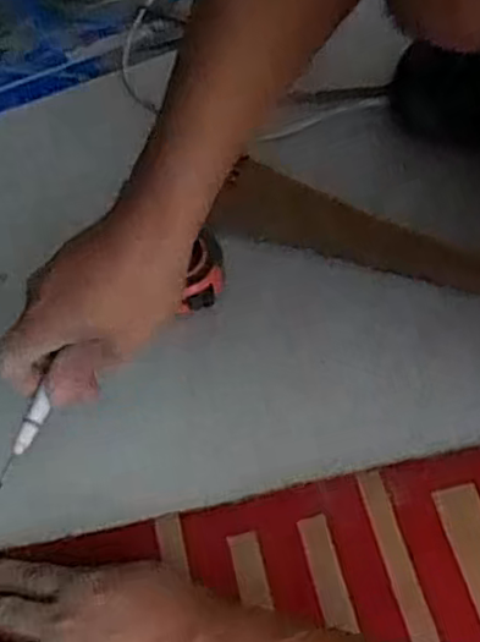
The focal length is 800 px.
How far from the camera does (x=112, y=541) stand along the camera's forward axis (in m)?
0.502

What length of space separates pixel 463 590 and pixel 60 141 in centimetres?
52.3

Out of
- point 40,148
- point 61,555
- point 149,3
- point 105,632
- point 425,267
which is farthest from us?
point 149,3

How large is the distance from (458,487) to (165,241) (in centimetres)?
25.3

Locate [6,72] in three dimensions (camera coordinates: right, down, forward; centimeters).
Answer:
(-23.2, -24.7, 77.2)

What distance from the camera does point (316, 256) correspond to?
633 millimetres

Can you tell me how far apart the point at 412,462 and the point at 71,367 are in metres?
0.230

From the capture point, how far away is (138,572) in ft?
1.431

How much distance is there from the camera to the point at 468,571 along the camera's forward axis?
1.647ft

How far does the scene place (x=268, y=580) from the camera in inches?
19.55

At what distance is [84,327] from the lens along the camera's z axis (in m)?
0.423

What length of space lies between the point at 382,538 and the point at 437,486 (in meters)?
0.051

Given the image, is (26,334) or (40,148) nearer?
(26,334)

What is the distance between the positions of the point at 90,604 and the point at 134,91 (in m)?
0.507

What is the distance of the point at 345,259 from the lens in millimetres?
632

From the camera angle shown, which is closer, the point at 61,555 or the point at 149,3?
the point at 61,555

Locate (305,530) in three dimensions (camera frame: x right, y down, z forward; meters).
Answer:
(0.040, 0.129, 0.507)

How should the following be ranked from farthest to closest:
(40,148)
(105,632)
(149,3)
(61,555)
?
(149,3) > (40,148) > (61,555) > (105,632)

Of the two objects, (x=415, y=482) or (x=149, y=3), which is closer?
(x=415, y=482)

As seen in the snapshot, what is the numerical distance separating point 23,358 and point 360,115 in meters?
0.403

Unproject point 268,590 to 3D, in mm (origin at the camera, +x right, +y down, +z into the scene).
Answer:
(16, 161, 493)

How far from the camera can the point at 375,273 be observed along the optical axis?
2.062 feet

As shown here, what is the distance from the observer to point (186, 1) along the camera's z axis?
32.37 inches
